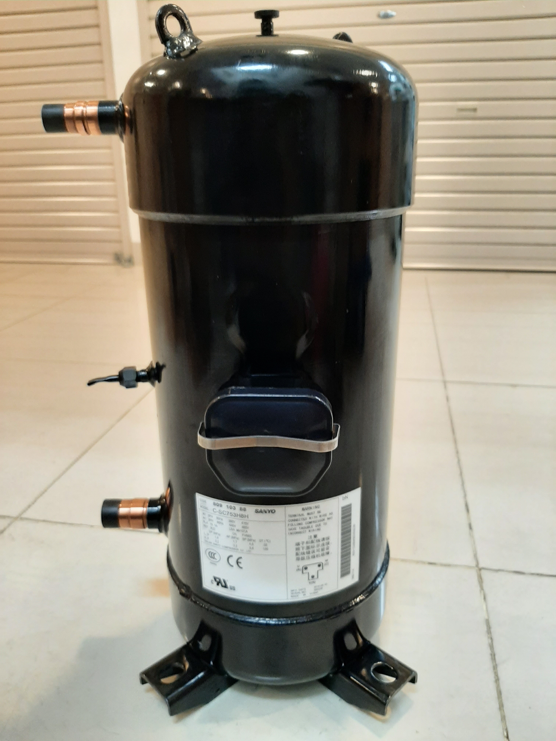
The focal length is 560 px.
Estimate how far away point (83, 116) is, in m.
0.423
